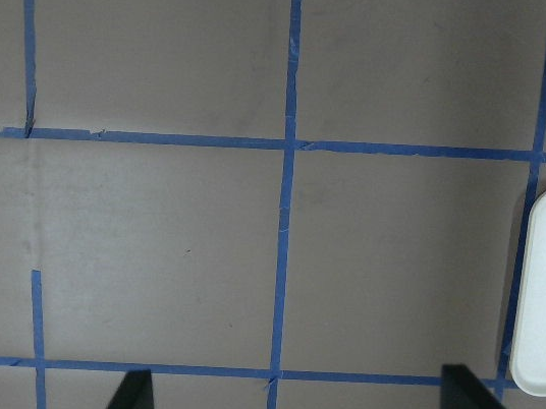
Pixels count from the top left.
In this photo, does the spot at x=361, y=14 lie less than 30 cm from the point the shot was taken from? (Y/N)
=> N
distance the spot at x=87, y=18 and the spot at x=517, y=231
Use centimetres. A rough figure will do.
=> 46
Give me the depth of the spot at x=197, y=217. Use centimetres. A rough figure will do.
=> 47
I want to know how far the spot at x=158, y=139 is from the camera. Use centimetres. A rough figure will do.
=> 45
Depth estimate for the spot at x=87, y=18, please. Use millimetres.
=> 431
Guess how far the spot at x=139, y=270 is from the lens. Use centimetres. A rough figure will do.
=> 47
